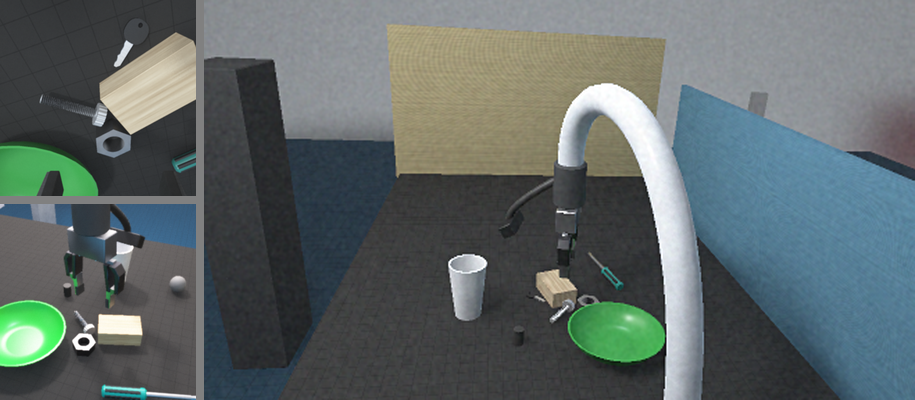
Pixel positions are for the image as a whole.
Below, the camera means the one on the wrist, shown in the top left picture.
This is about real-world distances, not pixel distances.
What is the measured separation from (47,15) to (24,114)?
107mm

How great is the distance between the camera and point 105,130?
0.190m

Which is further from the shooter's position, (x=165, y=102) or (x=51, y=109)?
(x=51, y=109)

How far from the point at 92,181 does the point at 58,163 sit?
0.057 m

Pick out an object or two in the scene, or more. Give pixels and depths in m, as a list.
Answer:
- key [132,37]: 0.150 m
- bowl [29,170]: 0.239 m
- bolt [94,113]: 0.178 m
- nut [113,144]: 0.210 m
- block [156,84]: 0.141 m

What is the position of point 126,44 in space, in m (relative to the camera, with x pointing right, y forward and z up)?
(0.025, 0.154, 0.049)

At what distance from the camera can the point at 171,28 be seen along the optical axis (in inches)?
5.90

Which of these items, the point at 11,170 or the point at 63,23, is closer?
the point at 63,23

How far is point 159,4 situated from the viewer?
14.1cm

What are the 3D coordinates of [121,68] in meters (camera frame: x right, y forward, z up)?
(0.024, 0.169, 0.030)

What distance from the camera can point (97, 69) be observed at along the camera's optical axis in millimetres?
169

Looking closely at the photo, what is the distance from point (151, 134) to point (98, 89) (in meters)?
0.093

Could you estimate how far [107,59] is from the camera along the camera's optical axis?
16.4cm

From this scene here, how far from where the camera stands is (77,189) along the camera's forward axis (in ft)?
0.809

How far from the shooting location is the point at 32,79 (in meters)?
0.175

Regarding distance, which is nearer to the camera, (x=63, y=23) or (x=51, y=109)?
(x=63, y=23)

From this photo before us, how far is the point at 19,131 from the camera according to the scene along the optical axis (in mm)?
209

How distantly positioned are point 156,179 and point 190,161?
0.071 m
